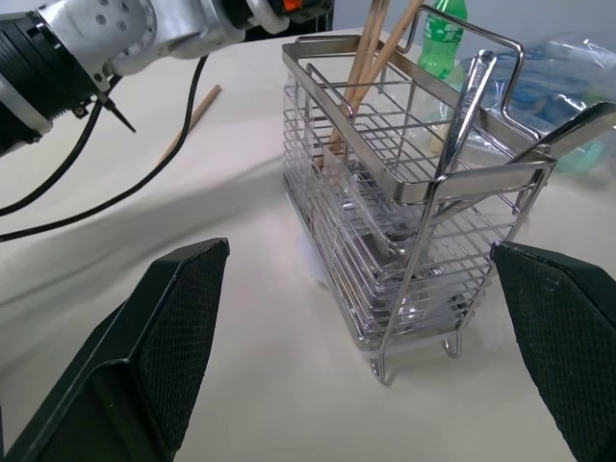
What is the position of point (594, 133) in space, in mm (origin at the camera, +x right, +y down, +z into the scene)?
(124, -42, 161)

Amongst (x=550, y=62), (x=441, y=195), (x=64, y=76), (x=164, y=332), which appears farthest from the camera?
(x=550, y=62)

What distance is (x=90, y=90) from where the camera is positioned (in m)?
0.24

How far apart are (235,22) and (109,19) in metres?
0.08

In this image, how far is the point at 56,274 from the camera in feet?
0.97

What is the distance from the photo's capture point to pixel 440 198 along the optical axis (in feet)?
0.53

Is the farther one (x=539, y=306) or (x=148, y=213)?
(x=148, y=213)

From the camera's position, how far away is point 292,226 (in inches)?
13.91

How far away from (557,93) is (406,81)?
30.8 cm

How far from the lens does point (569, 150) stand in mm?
170

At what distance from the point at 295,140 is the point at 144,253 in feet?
0.52

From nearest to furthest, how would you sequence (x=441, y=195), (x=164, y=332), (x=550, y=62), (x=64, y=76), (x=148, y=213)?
(x=164, y=332)
(x=441, y=195)
(x=64, y=76)
(x=148, y=213)
(x=550, y=62)

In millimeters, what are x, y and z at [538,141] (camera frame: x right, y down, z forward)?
(109, -42, 175)

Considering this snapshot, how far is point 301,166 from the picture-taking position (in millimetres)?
318

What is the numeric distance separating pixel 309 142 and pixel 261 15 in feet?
0.29

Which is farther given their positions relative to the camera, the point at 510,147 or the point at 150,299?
the point at 510,147

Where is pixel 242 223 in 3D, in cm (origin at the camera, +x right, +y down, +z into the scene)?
(-5.8, -0.7, 35.3)

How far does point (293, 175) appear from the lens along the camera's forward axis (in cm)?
35.3

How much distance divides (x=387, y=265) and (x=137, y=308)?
0.16m

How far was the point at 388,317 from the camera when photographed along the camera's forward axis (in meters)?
0.22

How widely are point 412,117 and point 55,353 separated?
0.986 feet

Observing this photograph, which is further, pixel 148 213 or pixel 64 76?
pixel 148 213

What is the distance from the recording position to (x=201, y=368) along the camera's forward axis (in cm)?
8.1
